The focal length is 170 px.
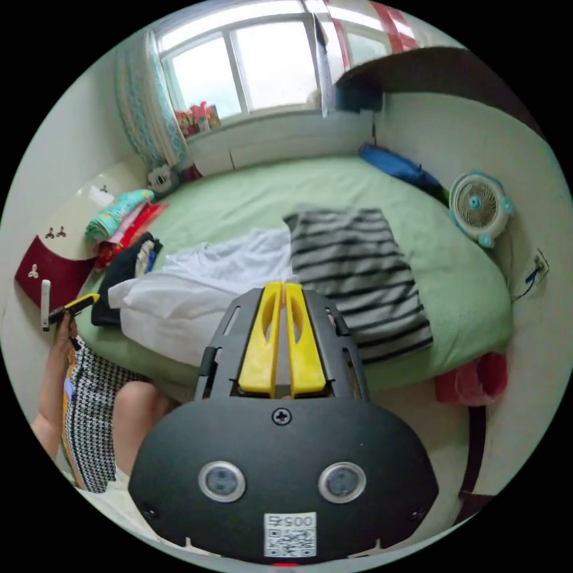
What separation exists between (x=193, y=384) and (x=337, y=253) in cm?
45.5

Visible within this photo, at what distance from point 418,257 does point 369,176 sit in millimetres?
662

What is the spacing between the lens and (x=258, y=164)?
121.4 centimetres

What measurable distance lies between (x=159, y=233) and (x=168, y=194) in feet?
2.85

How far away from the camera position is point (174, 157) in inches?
40.61

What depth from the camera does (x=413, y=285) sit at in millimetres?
300

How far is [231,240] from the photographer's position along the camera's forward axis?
0.55m

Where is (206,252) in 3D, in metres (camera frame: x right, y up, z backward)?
(-0.279, 0.127, -0.527)

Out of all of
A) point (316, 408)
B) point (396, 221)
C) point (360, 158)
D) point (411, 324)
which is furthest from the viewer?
point (360, 158)

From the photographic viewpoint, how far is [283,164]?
109.3 cm

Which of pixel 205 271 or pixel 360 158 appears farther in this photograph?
pixel 360 158

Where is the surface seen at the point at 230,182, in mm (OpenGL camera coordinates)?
(-414, 763, -1012)

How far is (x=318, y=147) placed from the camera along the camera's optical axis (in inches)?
45.02

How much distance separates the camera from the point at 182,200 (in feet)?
3.36

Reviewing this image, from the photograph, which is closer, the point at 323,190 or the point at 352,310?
the point at 352,310

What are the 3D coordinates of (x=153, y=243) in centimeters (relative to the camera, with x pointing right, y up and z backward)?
(-56.4, 19.6, -55.2)

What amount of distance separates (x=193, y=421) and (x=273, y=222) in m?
0.59

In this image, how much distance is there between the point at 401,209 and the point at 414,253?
25.6 centimetres

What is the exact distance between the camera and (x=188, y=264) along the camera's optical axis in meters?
0.52

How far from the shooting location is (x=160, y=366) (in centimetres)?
34.9

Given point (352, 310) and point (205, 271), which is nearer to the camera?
point (352, 310)

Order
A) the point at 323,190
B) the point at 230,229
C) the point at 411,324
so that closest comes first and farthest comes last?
the point at 411,324 < the point at 230,229 < the point at 323,190

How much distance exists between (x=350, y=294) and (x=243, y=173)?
1.31 metres
